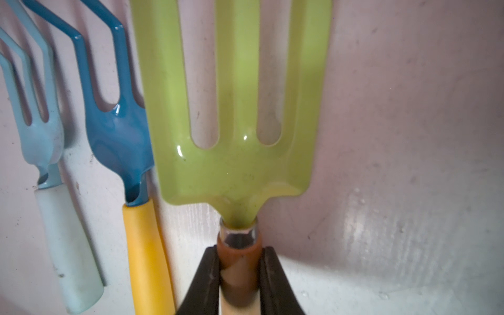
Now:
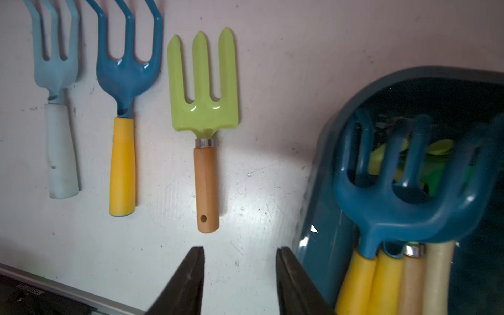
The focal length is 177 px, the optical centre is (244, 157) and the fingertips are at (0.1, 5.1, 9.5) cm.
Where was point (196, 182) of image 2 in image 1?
out of view
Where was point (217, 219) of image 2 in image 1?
out of view
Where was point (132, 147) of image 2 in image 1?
[158, 242]
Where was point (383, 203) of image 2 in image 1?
out of view
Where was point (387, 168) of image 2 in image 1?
out of view
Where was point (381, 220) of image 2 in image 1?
out of view
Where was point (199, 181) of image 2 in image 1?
out of view
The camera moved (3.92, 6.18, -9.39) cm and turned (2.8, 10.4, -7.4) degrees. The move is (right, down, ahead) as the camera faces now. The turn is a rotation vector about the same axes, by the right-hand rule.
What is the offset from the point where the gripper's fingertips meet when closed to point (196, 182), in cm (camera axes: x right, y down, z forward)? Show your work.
In image 1: out of view, so can't triangulate
Depth by eye ~ 17.9 cm
Right of the camera = (x - centre x) * depth / focal length = (196 - 244) * 17.9 / 177 = -4.9 cm
Down from the camera = (y - centre y) * depth / focal length = (182 - 157) * 17.9 / 177 = 2.5 cm
From the fingertips = (right, down, depth) - fingertips = (-4.9, 2.5, 17.9) - (0.1, 5.1, 9.5) = (-5.0, -2.6, 8.4) cm
Between the fingers? no
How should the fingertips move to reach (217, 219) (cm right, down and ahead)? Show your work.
In image 1: out of view, so can't triangulate
Depth by eye ~ 18.5 cm
Right of the camera ~ -2.8 cm
Down from the camera ~ 6.1 cm
From the fingertips = (right, down, depth) - fingertips = (-2.8, 6.1, 18.5) - (0.1, 5.1, 9.5) = (-2.9, 1.0, 9.0) cm
Between the fingers? no
